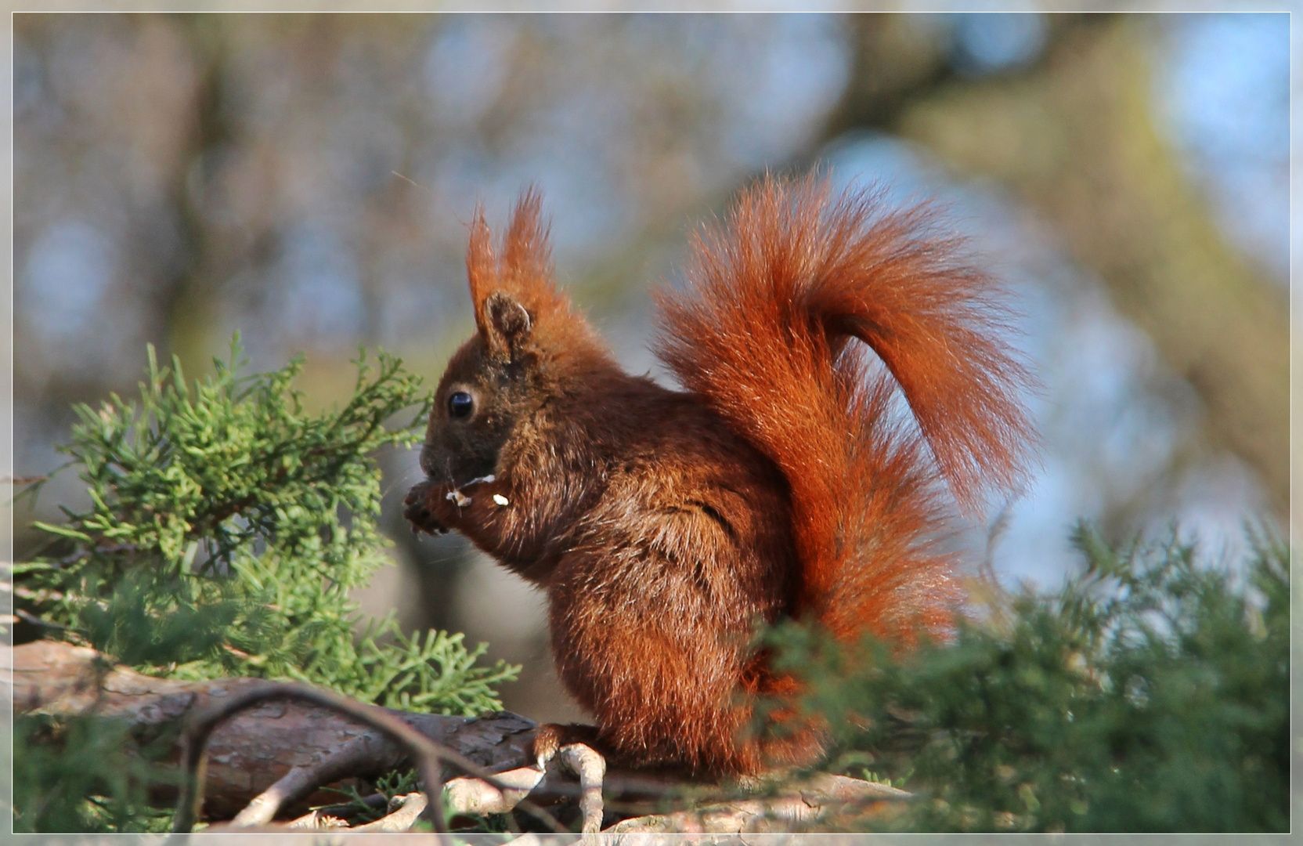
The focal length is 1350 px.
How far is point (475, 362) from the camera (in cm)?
54.8
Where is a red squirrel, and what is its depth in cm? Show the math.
Position in the image: (729, 459)
Endpoints: (535, 584), (994, 287)
Span in the image = sqrt((994 - 535)^2 + (584 - 287)^2) = 547 px
Actual span ≈ 18.0 cm
Distance = focal length * actual span / span in the image = 1350 * 18.0 / 547 = 44.4 cm
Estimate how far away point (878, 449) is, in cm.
44.0
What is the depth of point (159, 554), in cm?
51.3
